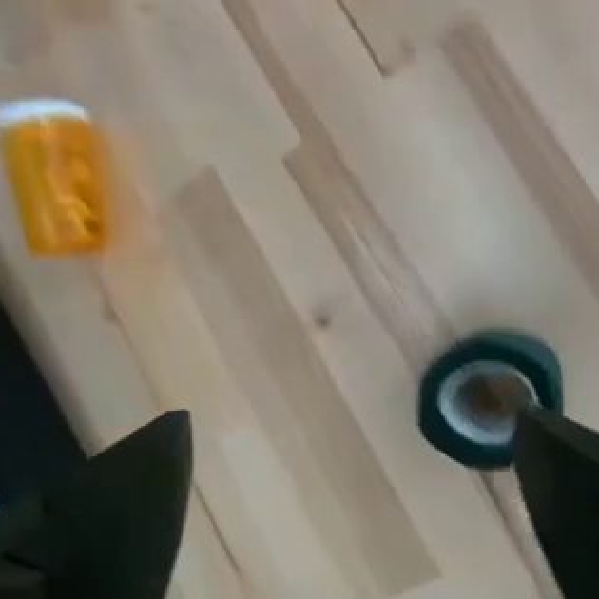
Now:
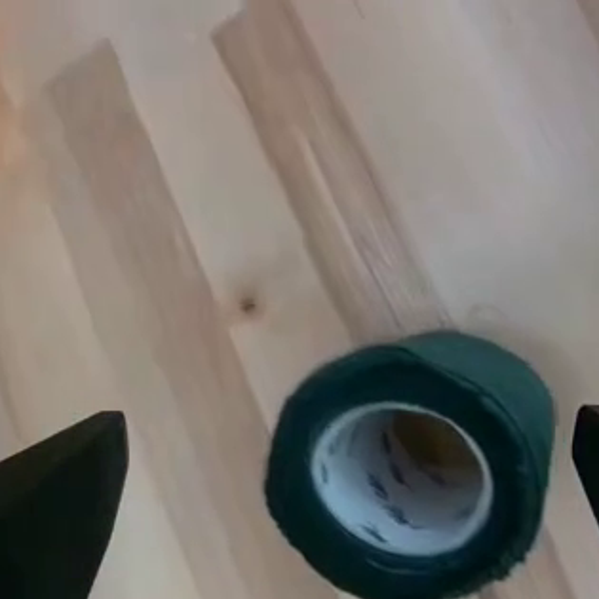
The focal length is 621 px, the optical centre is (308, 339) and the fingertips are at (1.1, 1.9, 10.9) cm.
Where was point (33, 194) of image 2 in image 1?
[165, 266]
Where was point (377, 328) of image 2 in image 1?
[405, 327]
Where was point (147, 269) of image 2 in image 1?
[252, 306]
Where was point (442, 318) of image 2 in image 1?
[443, 318]
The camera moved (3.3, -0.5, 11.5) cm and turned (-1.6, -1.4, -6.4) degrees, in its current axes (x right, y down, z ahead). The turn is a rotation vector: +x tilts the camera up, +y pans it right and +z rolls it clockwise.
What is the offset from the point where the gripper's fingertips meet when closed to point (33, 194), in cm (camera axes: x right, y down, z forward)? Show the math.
Same point in image 1: (165, 266)
Lens distortion: small
With the camera's turn undone = (165, 266) rotated by (1.6, 1.4, 6.4) degrees = (190, 234)
Shift in x = 190 - 33 = 157 px
Pixels from centre = 190 - 308 = -118 px
Depth = (focal length * move right - pixels from centre * move ahead) / shift = (621 * 3.3 - (-118) * 11.5) / 157 = (2049.3 - (-1357)) / 157 = 3406.3 / 157 = 21.7 cm
Right of the camera = (x - centre x) * depth / focal length = (33 - 308) * 21.7 / 621 = -9.6 cm
Down from the camera = (y - centre y) * depth / focal length = (194 - 339) * 21.7 / 621 = -5.1 cm
From the fingertips = (right, down, depth) - fingertips = (-9.6, -5.1, 21.7) - (1.1, 1.9, 10.9) = (-10.7, -7.0, 10.8) cm
Is that point where the fingertips would close? no
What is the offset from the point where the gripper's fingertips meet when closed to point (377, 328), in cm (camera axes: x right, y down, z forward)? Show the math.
Same point in image 1: (405, 327)
Lens distortion: small
With the camera's turn undone = (405, 327) rotated by (1.6, 1.4, 6.4) degrees = (422, 321)
Shift in x = 422 - 377 = 45 px
Pixels from centre = 422 - 308 = 114 px
Depth = (focal length * move right - pixels from centre * move ahead) / shift = (621 * 3.3 - 114 * 11.5) / 45 = (2049.3 - 1311) / 45 = 738.3 / 45 = 16.4 cm
Right of the camera = (x - centre x) * depth / focal length = (377 - 308) * 16.4 / 621 = 1.8 cm
Down from the camera = (y - centre y) * depth / focal length = (328 - 339) * 16.4 / 621 = -0.3 cm
From the fingertips = (right, down, depth) - fingertips = (1.8, -0.3, 16.4) - (1.1, 1.9, 10.9) = (0.7, -2.2, 5.5) cm
Is that point where the fingertips would close? no
